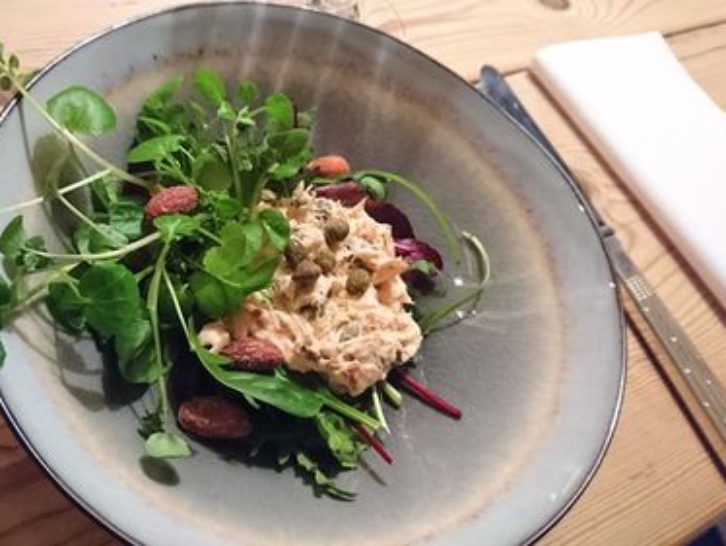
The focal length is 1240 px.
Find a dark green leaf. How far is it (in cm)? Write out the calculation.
Pixel: (261, 385)
Edge pixels: (189, 341), (319, 409)
Size in the image = √((319 − 189)² + (409 − 341)²) = 147 px
Physical size ≈ 4.9 cm
Distance from the camera = focal length × physical size ÷ size in the image = 1240 × 4.9 ÷ 147 = 41.3 cm
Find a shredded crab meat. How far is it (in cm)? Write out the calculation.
Pixel: (329, 302)
Edge pixels: (330, 385), (332, 201)
Size in the image = √((332 − 330)² + (385 − 201)²) = 184 px
Physical size ≈ 6.7 cm
Distance from the camera = focal length × physical size ÷ size in the image = 1240 × 6.7 ÷ 184 = 45.2 cm
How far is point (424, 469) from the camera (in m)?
0.432
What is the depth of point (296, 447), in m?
0.430
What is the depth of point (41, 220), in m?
0.429
